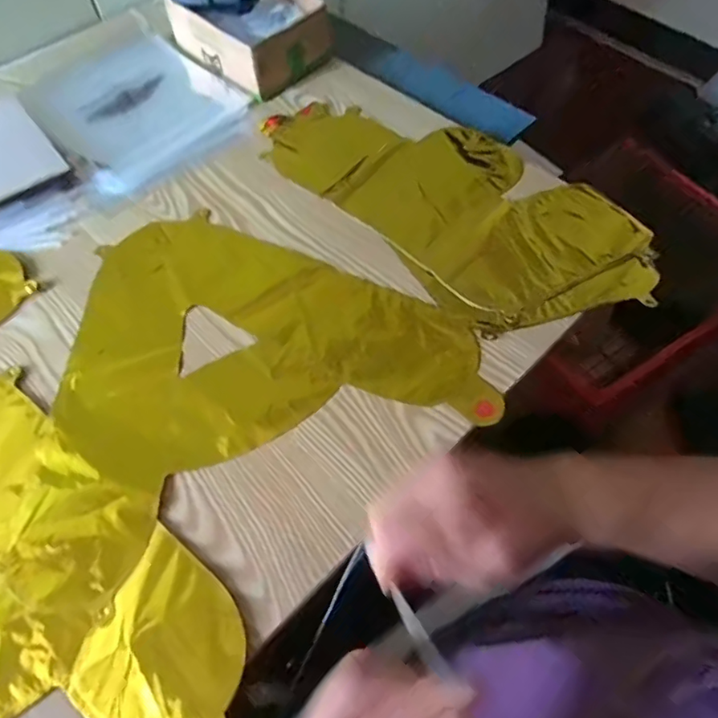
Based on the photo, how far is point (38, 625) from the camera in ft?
1.22

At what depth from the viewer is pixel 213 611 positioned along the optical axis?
0.37 metres

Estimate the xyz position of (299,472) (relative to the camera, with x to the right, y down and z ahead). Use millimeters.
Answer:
(-47, 90, 428)

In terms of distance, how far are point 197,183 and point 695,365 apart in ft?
2.32

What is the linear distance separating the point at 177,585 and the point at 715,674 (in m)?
0.32

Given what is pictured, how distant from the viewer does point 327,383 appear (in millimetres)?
468

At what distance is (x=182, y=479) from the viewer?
16.86 inches

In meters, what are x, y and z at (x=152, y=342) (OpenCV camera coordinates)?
(-0.191, -0.015, 0.500)

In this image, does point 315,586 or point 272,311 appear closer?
point 315,586

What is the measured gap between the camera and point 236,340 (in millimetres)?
496

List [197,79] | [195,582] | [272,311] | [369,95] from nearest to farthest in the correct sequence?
[195,582]
[272,311]
[369,95]
[197,79]

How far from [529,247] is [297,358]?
249mm

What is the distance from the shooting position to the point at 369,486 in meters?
0.42

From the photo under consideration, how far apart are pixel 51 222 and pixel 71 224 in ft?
0.07

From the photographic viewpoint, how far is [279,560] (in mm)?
392

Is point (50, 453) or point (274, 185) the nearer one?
point (50, 453)

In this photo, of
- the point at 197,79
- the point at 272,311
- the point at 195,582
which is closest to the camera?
the point at 195,582

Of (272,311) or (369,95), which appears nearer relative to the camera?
(272,311)

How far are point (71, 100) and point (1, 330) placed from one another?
1.113 feet

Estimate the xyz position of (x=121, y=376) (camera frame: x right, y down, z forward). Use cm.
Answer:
(-21.1, 1.5, 48.0)

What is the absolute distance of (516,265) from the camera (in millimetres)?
516

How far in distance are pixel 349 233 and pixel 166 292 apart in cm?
19.2

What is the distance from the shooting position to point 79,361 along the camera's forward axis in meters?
0.49
